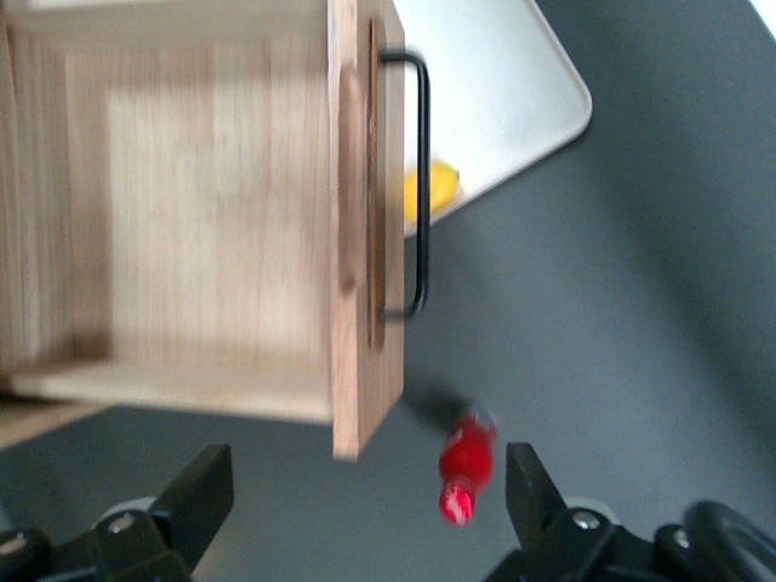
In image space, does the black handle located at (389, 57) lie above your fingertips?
yes
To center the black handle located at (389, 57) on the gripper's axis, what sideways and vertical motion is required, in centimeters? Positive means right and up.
(0.7, 17.3)
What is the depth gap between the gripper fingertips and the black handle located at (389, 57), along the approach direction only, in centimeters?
13.8
